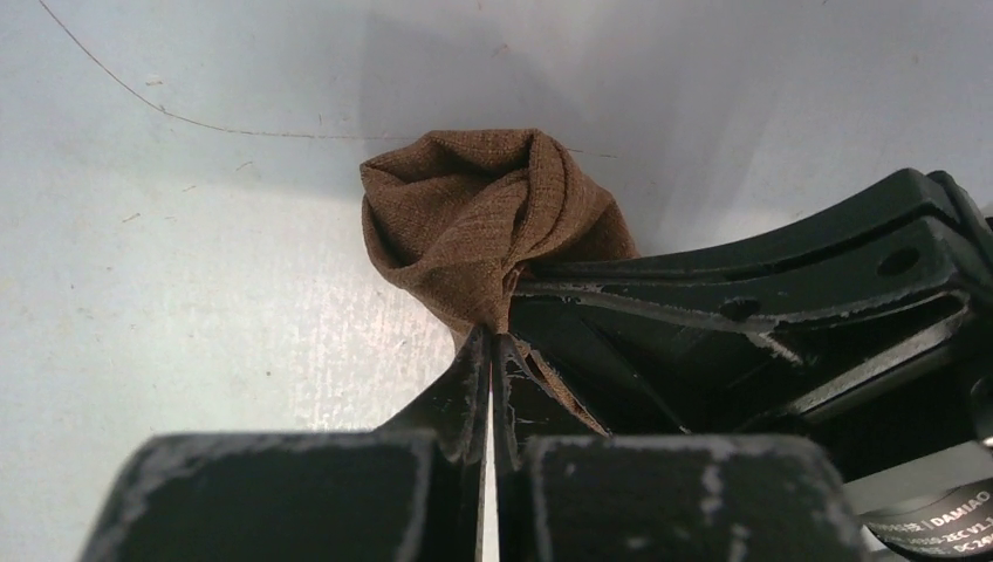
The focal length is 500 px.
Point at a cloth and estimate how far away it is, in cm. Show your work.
Position in the image: (484, 204)
Endpoints: (383, 277), (576, 165)
Span in pixels = √((576 − 383)² + (277 − 165)²) = 223 px
Actual span ≈ 6.6 cm
Distance from the camera = focal length × actual span ÷ span in pixels = 500 × 6.6 ÷ 223 = 14.8 cm
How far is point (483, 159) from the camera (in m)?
0.150
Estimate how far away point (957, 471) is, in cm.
9.7
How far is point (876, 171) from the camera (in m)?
0.226
